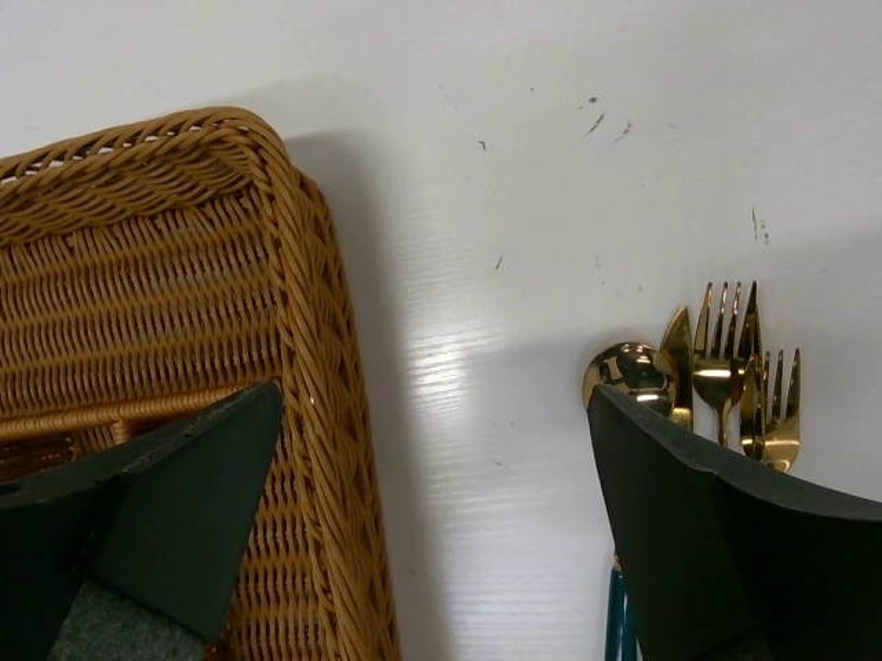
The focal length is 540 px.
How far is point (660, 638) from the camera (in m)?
0.098
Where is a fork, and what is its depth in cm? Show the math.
Pixel: (718, 378)
Opposite edges: (694, 356), (745, 366)
Size in the image = sqrt((745 - 694)**2 + (366 - 356)**2) = 52 px
Actual size ~ 2.1 cm
Depth = focal length * actual size / size in the image = 540 * 2.1 / 52 = 21.8 cm
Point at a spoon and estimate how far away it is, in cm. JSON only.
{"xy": [636, 368], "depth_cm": 22.2}
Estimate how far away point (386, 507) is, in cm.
27.4
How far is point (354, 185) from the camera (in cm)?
28.3
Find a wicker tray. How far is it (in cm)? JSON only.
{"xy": [172, 278], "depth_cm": 29.9}
